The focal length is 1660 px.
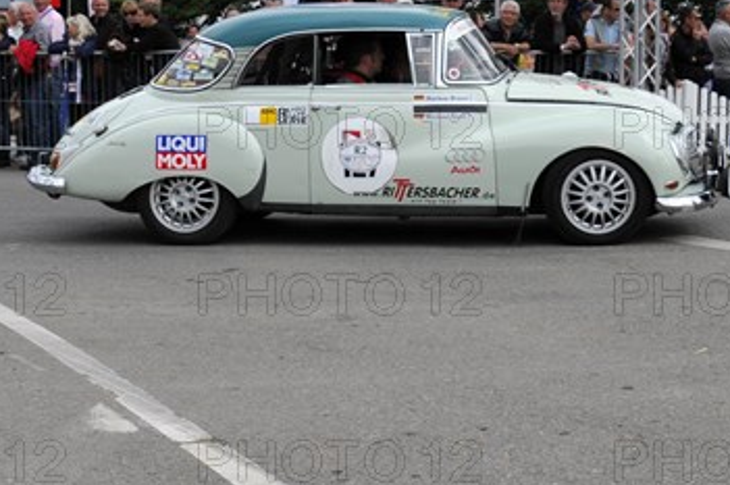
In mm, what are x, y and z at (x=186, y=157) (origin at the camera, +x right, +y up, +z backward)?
(-1287, 614, -11939)

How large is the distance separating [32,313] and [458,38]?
4113 mm

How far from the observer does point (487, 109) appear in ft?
38.6

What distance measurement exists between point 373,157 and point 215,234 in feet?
4.34

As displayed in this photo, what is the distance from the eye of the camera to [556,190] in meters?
11.8

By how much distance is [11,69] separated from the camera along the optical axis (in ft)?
61.3

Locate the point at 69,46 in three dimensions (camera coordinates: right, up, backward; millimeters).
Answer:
(-3270, 2165, -18354)

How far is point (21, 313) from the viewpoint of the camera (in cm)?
938

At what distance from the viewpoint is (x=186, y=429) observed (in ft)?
21.6

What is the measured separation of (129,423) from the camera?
6713mm

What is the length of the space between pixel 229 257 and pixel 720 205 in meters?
5.08

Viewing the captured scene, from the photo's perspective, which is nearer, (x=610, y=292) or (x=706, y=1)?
(x=610, y=292)

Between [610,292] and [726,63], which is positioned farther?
[726,63]

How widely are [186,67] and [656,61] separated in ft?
28.1

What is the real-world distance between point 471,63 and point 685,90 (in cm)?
821

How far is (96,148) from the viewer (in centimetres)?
1204

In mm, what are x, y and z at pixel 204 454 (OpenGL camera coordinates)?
(-595, -788, -6207)

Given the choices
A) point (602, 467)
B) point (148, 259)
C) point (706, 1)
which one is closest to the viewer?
point (602, 467)

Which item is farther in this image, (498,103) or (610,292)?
(498,103)

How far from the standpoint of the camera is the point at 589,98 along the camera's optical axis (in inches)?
463

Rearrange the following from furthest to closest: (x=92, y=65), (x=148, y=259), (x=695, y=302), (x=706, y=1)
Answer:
1. (x=706, y=1)
2. (x=92, y=65)
3. (x=148, y=259)
4. (x=695, y=302)

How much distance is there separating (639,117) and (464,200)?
1.37 m

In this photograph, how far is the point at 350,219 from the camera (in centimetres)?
1391
